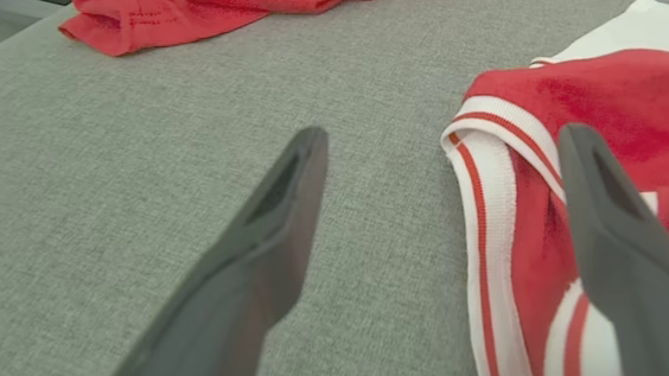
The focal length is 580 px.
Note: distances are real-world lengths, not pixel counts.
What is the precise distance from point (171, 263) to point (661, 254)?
7.12 inches

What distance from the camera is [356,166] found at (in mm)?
243

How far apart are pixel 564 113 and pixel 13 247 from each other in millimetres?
213

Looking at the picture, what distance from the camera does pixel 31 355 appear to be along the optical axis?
0.208m

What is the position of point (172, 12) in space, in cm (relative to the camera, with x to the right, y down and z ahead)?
(-8.4, -9.3, 31.2)

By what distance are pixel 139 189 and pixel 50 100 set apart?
0.083 m

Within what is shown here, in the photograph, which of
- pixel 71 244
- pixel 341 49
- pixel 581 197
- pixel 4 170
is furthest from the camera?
pixel 341 49

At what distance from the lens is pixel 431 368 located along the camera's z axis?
189 mm

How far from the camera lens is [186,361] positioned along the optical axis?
7.3 centimetres

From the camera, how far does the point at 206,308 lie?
3.09 inches

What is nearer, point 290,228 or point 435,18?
point 290,228

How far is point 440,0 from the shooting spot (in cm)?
33.0

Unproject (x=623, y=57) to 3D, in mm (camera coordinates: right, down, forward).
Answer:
(122, -55, 224)

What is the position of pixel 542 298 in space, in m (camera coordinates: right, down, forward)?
(0.071, 0.039, 0.194)

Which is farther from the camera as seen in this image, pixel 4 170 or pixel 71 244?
pixel 4 170

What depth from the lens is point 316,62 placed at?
0.291 metres

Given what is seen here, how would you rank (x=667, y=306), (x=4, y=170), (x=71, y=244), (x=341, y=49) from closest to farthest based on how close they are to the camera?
1. (x=667, y=306)
2. (x=71, y=244)
3. (x=4, y=170)
4. (x=341, y=49)

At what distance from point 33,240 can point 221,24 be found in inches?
5.73

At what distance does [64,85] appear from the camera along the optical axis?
0.298 m

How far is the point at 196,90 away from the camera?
28.4 cm

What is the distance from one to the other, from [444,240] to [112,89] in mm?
177

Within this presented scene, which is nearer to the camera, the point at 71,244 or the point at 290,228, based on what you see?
the point at 290,228

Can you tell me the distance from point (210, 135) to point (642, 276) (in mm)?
215
